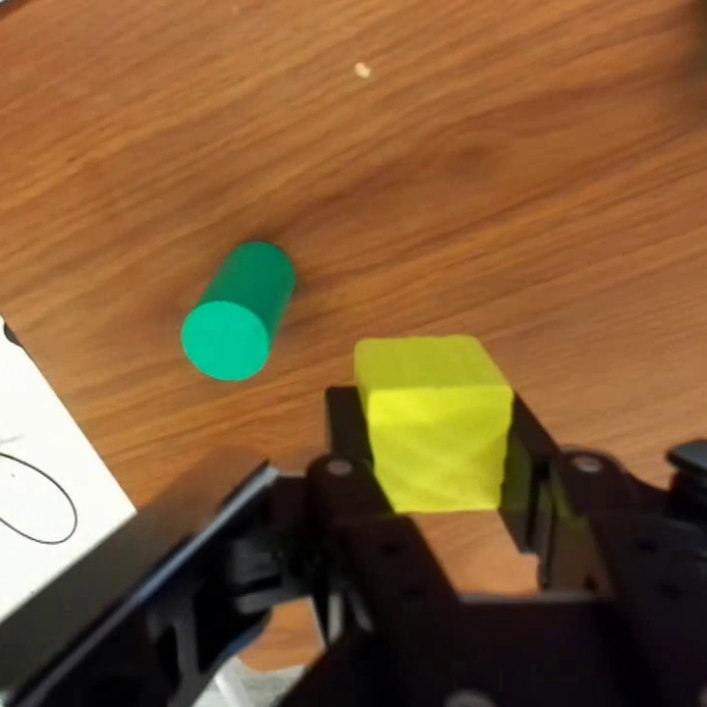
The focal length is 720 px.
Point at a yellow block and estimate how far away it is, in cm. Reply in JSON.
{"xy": [435, 447], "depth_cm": 15.0}
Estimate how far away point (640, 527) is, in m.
0.102
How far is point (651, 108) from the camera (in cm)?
23.9
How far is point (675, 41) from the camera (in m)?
0.229
